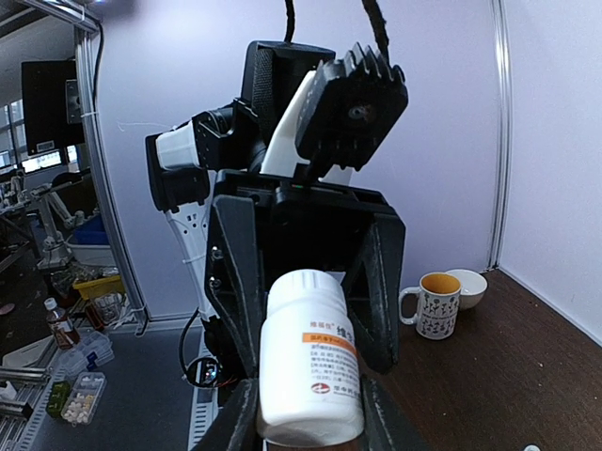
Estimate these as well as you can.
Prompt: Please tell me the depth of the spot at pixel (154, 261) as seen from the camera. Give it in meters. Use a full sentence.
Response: Looking through the camera, the spot at pixel (154, 261) is about 0.695 meters away.

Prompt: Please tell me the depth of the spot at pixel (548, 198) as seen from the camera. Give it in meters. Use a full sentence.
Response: Looking through the camera, the spot at pixel (548, 198) is about 0.634 meters away.

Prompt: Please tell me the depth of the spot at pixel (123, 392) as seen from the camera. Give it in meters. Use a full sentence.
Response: Looking through the camera, the spot at pixel (123, 392) is about 0.501 meters away.

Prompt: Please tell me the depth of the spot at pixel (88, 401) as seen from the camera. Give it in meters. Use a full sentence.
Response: Looking through the camera, the spot at pixel (88, 401) is about 0.454 meters away.

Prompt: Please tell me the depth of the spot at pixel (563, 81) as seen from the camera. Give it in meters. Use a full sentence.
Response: Looking through the camera, the spot at pixel (563, 81) is about 0.511 meters away.

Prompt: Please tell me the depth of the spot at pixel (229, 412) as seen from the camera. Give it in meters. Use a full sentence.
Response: Looking through the camera, the spot at pixel (229, 412) is about 0.072 meters away.

